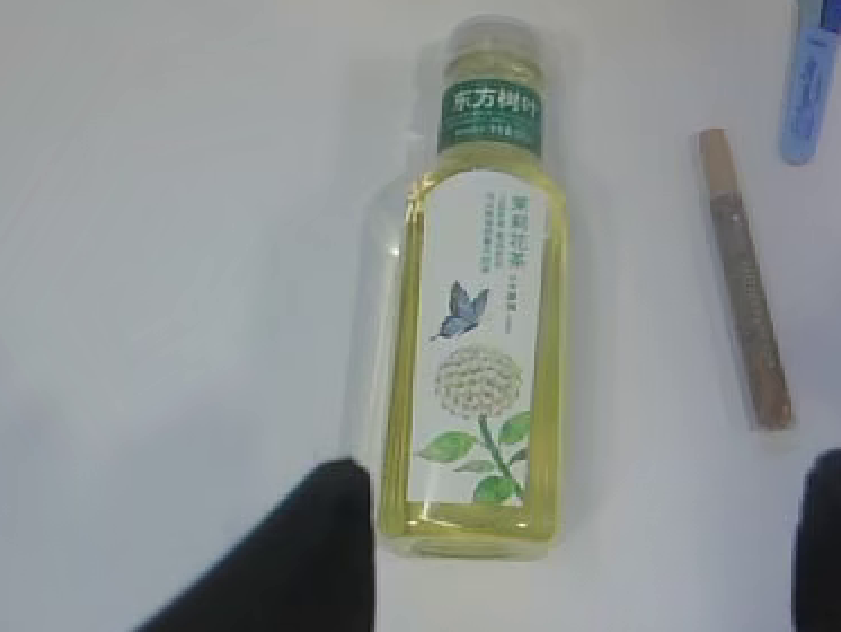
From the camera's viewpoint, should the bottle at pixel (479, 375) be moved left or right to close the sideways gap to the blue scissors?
Right
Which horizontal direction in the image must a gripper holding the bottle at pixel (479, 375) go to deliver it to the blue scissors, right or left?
Right
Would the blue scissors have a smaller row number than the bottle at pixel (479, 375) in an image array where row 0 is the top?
Yes
